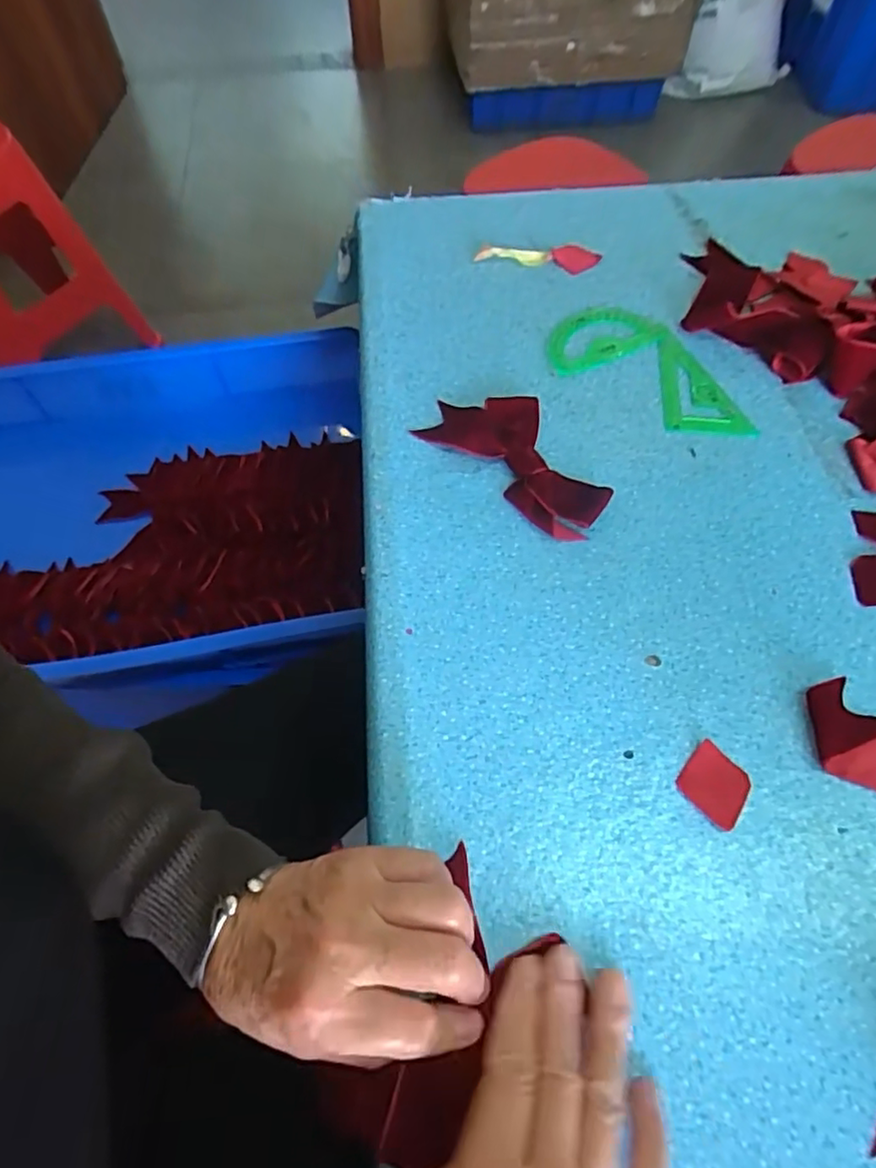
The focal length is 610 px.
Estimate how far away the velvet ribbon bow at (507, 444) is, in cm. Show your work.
Opposite edges: (438, 402), (596, 519)
True size ≈ 13.8 cm
Size in the image = √((596 - 438)² + (519 - 402)²) = 197 px
Depth = focal length × true size / size in the image = 610 × 13.8 / 197 = 42.7 cm
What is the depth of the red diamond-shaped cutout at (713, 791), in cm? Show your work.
Opposite edges: (686, 761), (742, 812)
True size ≈ 4.1 cm
Size in the image = √((742 - 686)² + (812 - 761)²) = 76 px
Depth = focal length × true size / size in the image = 610 × 4.1 / 76 = 32.9 cm
